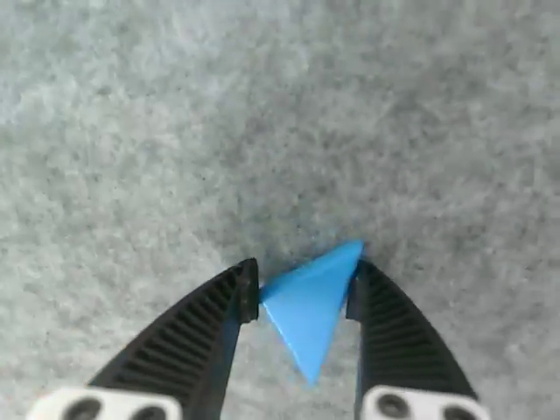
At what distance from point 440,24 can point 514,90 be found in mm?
24

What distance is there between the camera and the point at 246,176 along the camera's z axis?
0.109 metres

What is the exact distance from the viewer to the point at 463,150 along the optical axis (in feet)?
0.336

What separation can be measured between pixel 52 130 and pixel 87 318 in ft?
0.195

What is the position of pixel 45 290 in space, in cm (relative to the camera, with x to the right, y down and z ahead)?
(-7.2, 2.6, 12.6)

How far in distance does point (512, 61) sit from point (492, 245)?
0.047 m

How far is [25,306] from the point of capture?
5.04 inches

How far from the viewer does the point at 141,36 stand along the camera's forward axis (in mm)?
101

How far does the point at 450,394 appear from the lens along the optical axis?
7.6 cm

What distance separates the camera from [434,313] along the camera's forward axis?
11.6 cm

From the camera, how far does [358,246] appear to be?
4.33 inches

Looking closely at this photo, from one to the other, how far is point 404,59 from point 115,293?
4.18 inches

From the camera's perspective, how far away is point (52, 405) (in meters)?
0.070

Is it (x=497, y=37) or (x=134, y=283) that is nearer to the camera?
(x=497, y=37)

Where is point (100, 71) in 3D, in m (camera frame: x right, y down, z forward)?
(-0.046, -0.035, 0.104)

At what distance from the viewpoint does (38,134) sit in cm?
11.1

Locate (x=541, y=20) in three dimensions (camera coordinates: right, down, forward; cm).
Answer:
(6.2, -4.3, 9.2)

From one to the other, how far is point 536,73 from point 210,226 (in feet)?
0.302

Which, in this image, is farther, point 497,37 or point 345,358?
point 345,358

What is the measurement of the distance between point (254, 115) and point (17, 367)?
0.119m

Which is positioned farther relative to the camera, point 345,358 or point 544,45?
point 345,358
